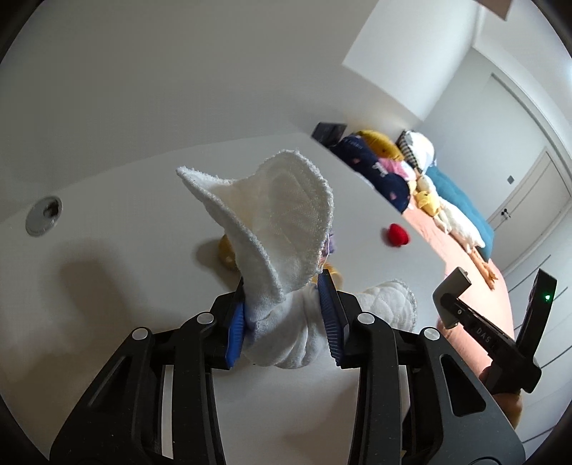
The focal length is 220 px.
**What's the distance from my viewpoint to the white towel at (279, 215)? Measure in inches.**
3.2 inches

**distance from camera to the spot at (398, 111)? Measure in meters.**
1.041 meters

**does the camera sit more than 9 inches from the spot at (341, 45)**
Yes

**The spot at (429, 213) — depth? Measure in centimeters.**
133.0 centimeters

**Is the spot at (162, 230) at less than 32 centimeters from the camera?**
Yes

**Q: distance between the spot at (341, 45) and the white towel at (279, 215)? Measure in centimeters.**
50.0 centimeters

